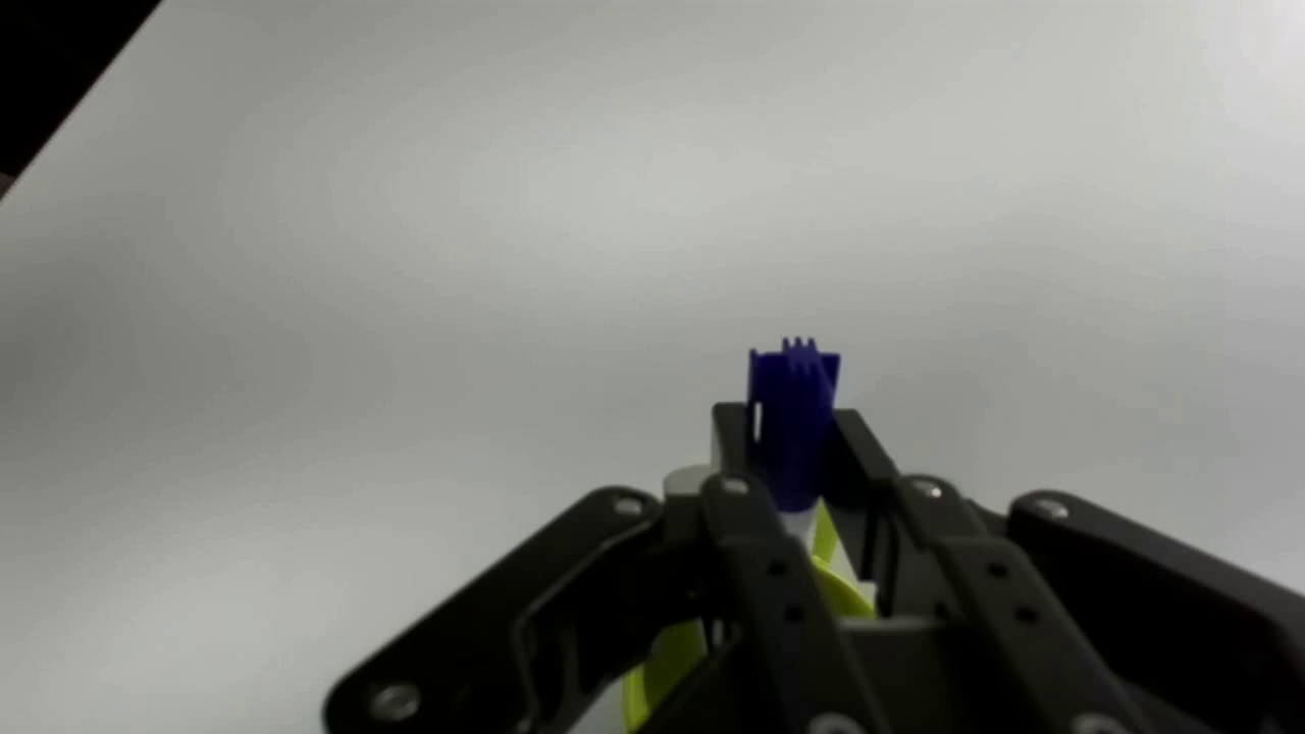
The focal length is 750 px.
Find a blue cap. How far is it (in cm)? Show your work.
Pixel: (790, 373)
Opposite edges: (787, 511), (795, 338)
Apparent size = √((795 - 787)² + (511 - 338)²) = 173 px
Real size ≈ 3.8 cm
Depth = focal length · real size / apparent size = 750 · 3.8 / 173 = 16.5 cm
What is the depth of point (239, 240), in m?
0.335
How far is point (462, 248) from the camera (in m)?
0.334
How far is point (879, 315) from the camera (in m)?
0.330
